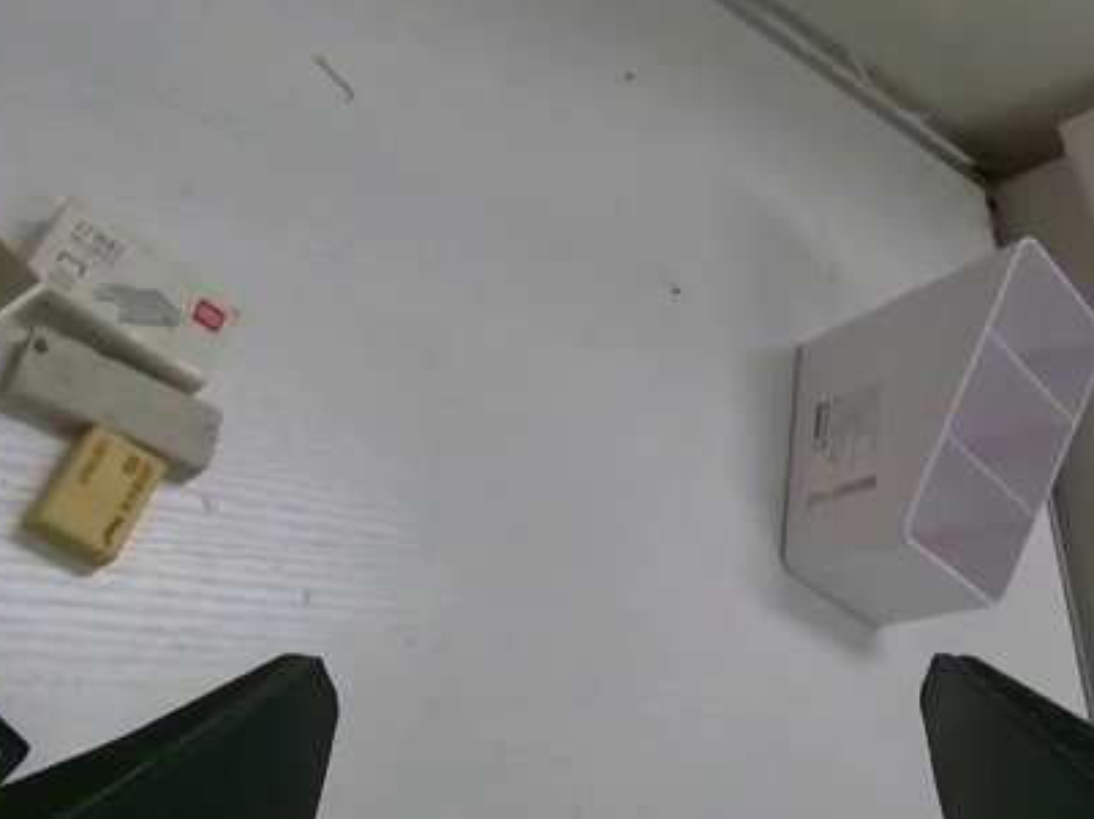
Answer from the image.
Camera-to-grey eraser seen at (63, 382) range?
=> 0.283 m.
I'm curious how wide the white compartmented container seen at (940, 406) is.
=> 0.145 m.
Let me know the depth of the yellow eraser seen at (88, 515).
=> 0.279 m.
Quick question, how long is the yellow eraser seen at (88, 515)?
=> 0.034 m.
